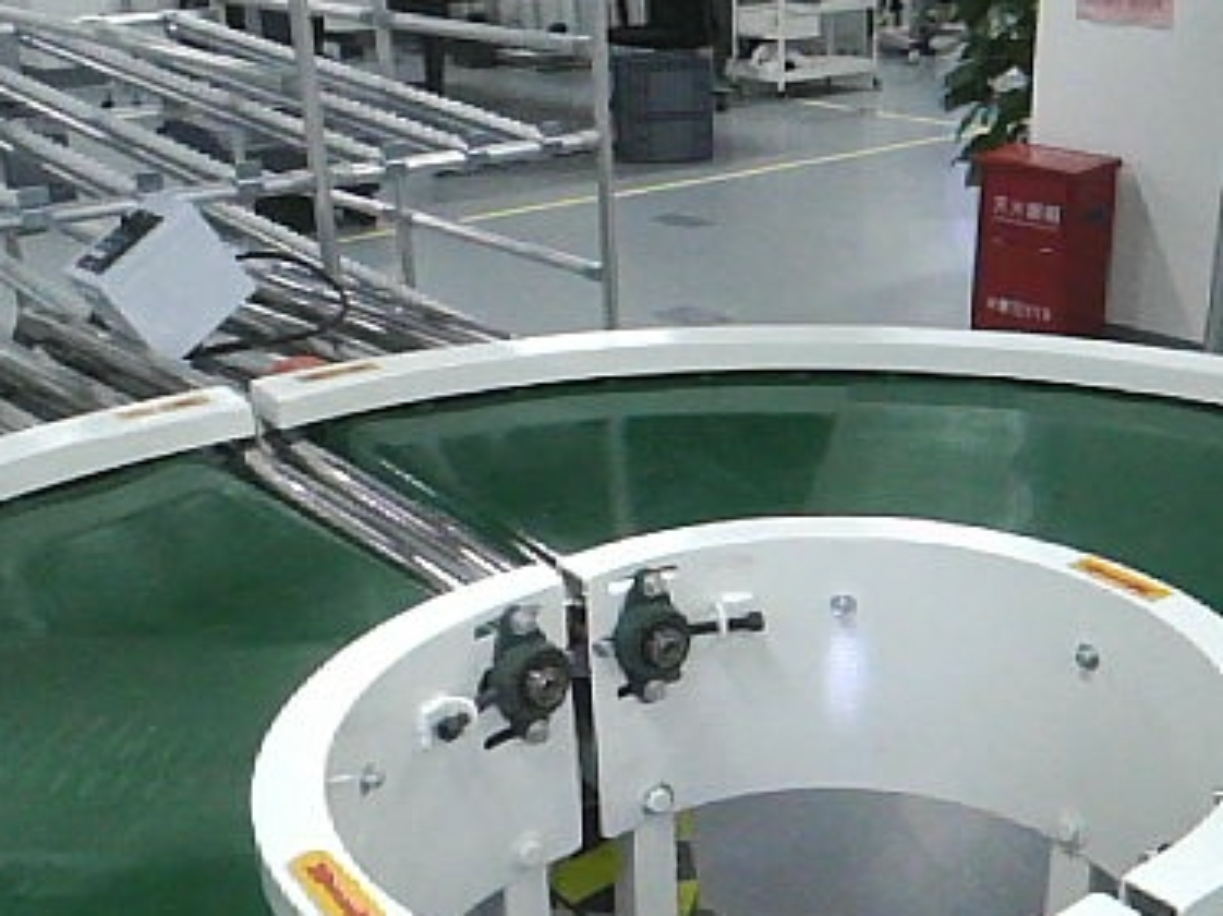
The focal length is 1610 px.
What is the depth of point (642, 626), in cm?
120.5
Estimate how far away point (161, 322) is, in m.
1.912
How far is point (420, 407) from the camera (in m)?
1.615
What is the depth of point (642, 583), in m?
1.203
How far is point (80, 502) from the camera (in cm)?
142.5
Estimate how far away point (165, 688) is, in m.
1.109
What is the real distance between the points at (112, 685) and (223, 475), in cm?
47.8
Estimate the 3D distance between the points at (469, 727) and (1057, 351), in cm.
84.1
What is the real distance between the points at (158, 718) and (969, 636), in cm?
58.8
